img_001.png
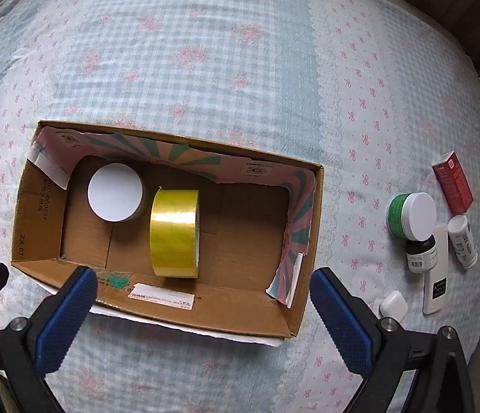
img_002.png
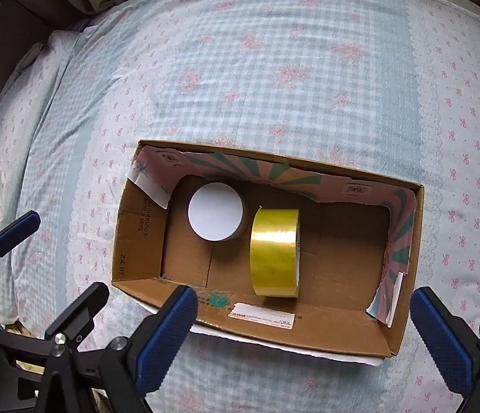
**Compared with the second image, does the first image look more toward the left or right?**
Right

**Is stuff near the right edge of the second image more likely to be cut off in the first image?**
No

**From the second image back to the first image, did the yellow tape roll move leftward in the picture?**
Yes

